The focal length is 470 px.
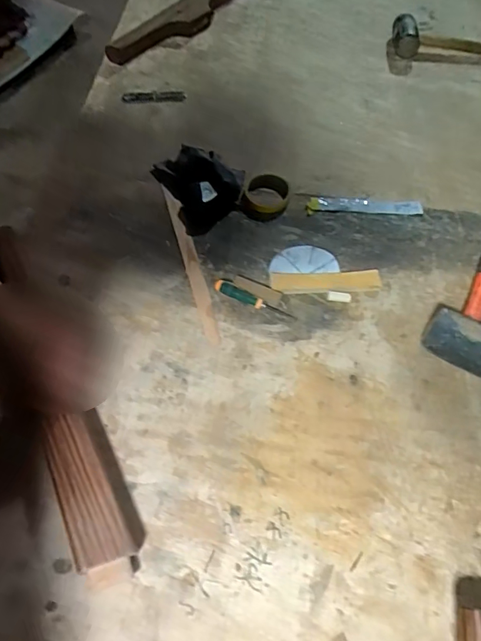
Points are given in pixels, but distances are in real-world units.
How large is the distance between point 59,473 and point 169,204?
0.514m

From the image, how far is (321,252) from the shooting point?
31.53 inches

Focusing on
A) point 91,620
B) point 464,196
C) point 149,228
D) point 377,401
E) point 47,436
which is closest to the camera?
point 91,620

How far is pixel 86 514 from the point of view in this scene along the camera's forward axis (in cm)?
54.9

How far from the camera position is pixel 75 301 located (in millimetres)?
745

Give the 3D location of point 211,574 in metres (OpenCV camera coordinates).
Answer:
(-0.035, 0.305, 0.561)

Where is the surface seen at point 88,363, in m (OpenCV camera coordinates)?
(-0.222, 0.063, 0.682)

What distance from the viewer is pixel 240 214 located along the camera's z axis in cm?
86.2

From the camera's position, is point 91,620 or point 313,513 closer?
point 91,620

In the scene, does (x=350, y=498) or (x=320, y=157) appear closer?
(x=350, y=498)

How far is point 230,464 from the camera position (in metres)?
0.625

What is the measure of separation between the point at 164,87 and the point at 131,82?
0.078 metres

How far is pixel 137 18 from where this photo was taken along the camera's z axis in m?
1.252

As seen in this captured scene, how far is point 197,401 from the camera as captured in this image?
2.197ft

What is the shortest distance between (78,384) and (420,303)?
0.556 meters

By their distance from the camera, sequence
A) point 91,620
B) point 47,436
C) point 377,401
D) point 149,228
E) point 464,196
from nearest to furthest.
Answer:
1. point 91,620
2. point 47,436
3. point 377,401
4. point 149,228
5. point 464,196

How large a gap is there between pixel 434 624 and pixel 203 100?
3.261ft

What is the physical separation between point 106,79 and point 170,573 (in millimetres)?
1026

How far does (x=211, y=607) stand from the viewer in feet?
1.788

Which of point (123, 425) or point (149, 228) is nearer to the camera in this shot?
point (123, 425)

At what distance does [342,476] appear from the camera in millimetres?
627

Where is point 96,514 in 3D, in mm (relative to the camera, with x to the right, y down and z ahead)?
(-169, 227, 548)

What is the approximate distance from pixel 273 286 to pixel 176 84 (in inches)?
24.82
